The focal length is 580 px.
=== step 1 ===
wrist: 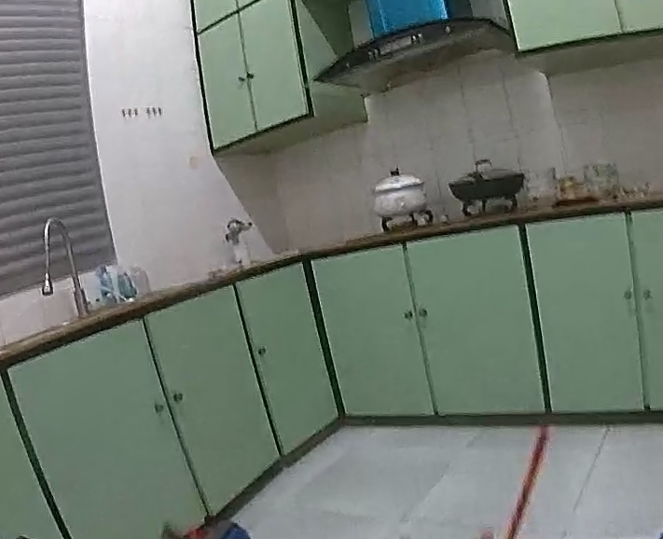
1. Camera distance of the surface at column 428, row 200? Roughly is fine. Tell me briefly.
About 2.6 m.
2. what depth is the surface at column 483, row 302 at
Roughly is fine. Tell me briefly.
Depth: 2.0 m.
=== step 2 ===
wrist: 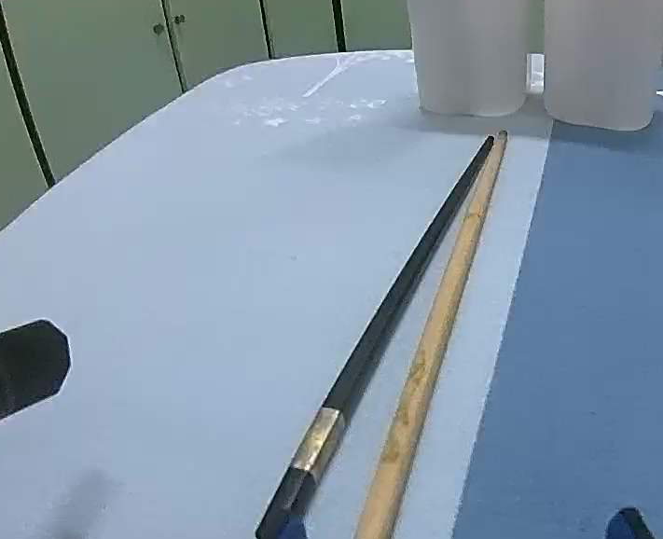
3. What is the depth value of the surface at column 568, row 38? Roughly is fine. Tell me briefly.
0.3 m or so.
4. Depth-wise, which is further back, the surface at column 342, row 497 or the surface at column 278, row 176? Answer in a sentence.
The farther one is the surface at column 278, row 176.
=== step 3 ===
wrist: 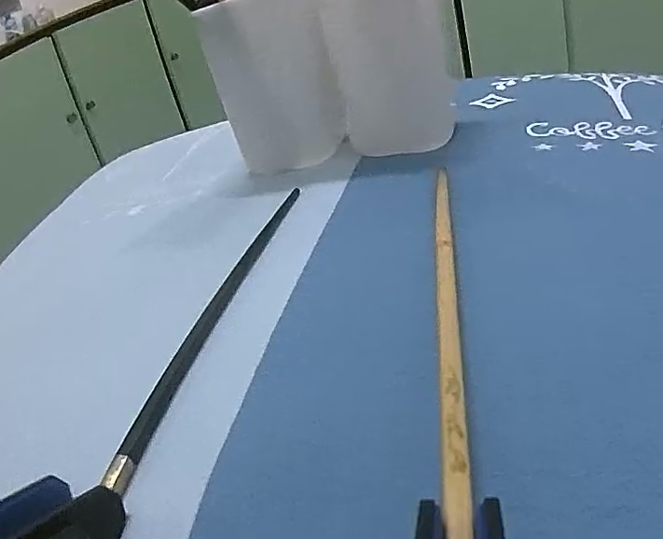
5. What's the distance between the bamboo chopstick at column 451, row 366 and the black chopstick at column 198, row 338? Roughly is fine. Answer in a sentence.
It's about 0.1 m.
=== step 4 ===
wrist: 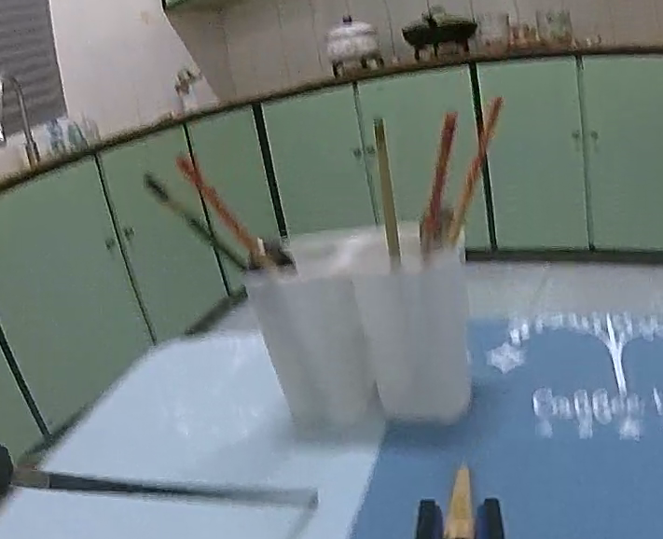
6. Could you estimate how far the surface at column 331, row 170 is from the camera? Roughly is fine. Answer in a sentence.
It's about 2.3 m away.
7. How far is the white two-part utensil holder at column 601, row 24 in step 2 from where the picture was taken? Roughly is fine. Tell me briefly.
Looks like 0.3 m.
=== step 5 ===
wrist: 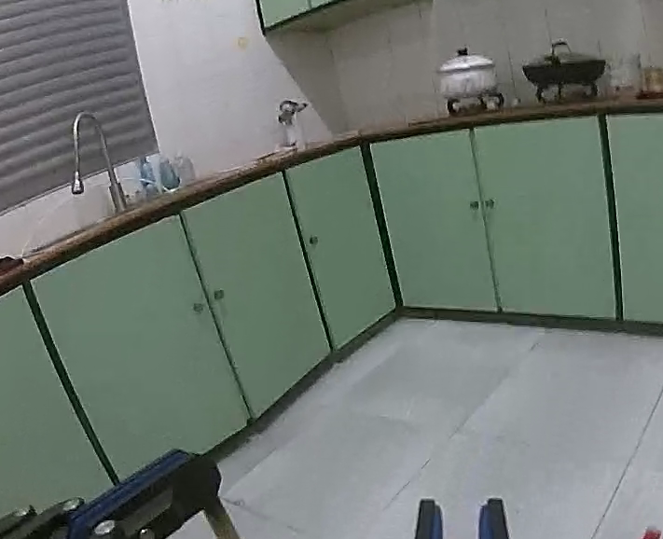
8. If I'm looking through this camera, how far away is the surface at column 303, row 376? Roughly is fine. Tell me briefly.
Looks like 2.0 m.
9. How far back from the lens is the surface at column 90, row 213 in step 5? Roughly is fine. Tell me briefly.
Depth: 2.0 m.
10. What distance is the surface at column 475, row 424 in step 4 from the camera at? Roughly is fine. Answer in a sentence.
The depth is 0.4 m.
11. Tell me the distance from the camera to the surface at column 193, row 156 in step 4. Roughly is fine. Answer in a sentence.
It's about 2.1 m away.
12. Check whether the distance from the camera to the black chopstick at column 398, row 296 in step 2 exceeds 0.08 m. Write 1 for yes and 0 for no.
1
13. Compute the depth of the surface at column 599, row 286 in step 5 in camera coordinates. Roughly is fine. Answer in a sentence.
I'd say 1.8 m.
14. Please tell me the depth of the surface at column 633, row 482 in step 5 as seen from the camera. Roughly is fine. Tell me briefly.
About 1.1 m from the camera.
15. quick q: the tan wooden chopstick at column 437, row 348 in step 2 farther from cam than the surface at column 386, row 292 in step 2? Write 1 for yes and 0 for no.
0
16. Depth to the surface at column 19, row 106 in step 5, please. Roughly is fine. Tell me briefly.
About 1.8 m from the camera.
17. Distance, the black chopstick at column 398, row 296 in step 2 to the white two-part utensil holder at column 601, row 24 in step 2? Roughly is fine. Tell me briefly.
~0.2 m
